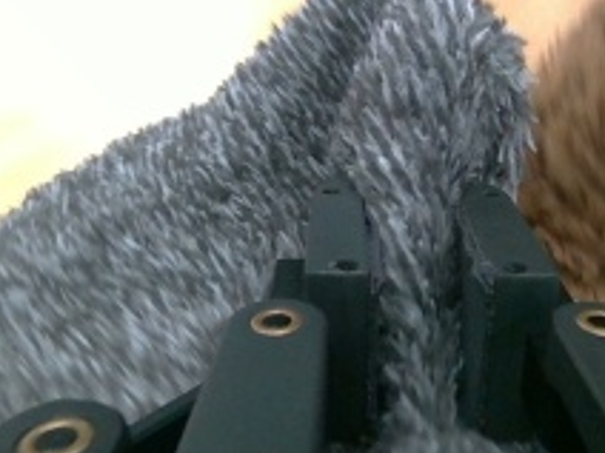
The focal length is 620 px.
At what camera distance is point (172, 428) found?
0.245 ft

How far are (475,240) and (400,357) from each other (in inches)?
0.81

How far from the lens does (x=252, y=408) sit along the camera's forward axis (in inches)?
2.46

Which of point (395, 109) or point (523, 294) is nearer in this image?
point (523, 294)

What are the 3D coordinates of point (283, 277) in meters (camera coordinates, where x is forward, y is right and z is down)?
(0.097, -0.003, 0.008)

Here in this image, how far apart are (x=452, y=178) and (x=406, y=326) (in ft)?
0.098

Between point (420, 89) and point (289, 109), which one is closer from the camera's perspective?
point (420, 89)

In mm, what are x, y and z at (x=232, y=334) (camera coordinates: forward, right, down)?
(75, -8, 13)

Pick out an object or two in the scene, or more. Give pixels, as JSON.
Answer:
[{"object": "grey fuzzy cloth", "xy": [189, 269]}]

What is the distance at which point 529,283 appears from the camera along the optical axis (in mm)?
80

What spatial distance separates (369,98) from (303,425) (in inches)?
2.91

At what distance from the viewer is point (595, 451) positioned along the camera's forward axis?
0.060 meters

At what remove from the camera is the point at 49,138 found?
0.297 m

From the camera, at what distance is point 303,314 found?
0.256ft

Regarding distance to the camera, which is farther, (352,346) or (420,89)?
(420,89)

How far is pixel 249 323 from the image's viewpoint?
0.077 meters

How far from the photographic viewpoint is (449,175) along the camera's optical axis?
0.351ft

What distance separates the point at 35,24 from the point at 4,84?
0.045 m
